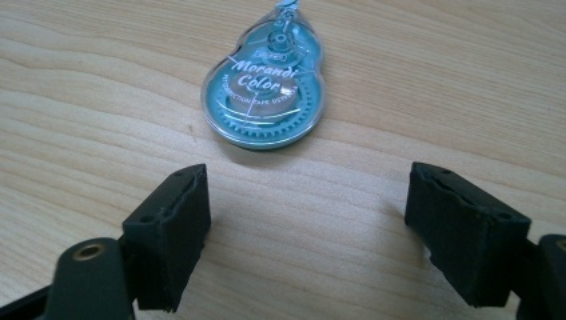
How far apart, point to point, are the spot at pixel (x=338, y=144) and the dispenser at pixel (x=267, y=94)?

Around 3.6cm

How far from the camera would you say the dispenser at pixel (x=267, y=94) is?

Around 11.7cm

Tell me how far into the scene the spot at pixel (x=331, y=55) sits, measured from the camera.

Around 15.1cm

I'm trying to tell which is farther from the camera, the spot at pixel (x=542, y=98) or the spot at pixel (x=206, y=278).

The spot at pixel (x=542, y=98)

Work out how far the spot at pixel (x=283, y=160) is from the camera's viewpoint.

Around 11.9cm

